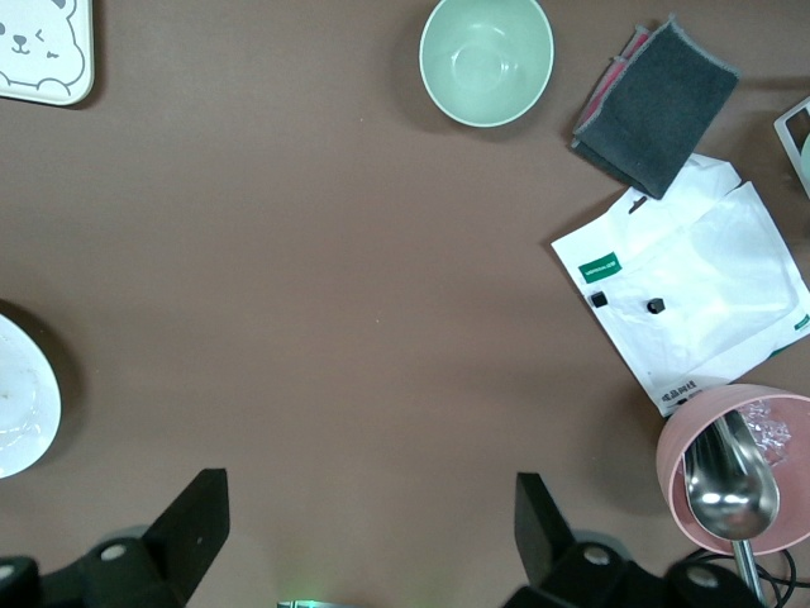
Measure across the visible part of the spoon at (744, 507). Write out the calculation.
True size ≈ 8.7 cm
Endpoints: (706, 529), (777, 490)
Size in the image = √((777 - 706)² + (529 - 490)²) = 81 px
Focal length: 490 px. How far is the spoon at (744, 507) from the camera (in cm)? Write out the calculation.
Distance = focal length × true size / size in the image = 490 × 8.7 / 81 = 52.6 cm
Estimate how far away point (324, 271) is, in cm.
53.4
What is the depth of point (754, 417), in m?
0.559
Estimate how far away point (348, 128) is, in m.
0.495
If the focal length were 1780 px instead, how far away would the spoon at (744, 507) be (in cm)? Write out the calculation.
Distance = focal length × true size / size in the image = 1780 × 8.7 / 81 = 191.2 cm
